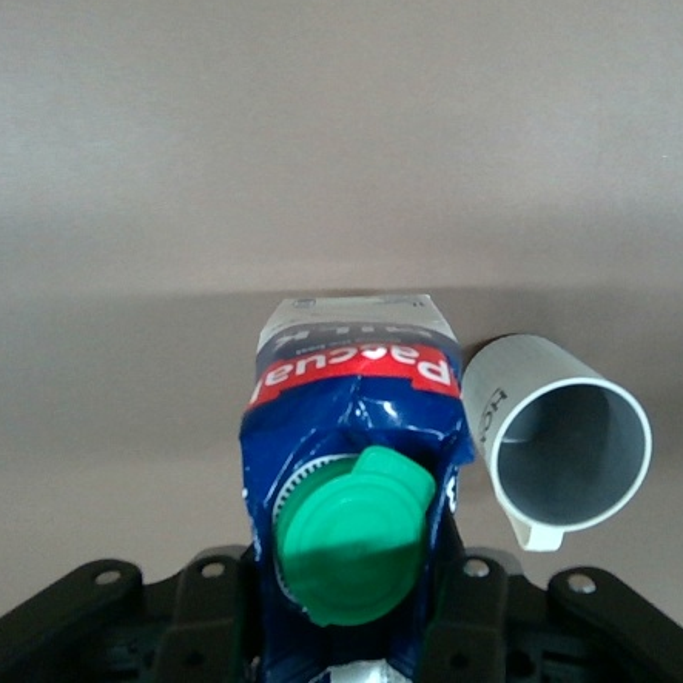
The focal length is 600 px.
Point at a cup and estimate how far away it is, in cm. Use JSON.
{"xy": [560, 435], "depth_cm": 37.8}
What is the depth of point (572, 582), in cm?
10.9
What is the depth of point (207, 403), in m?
0.368
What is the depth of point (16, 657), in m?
0.091
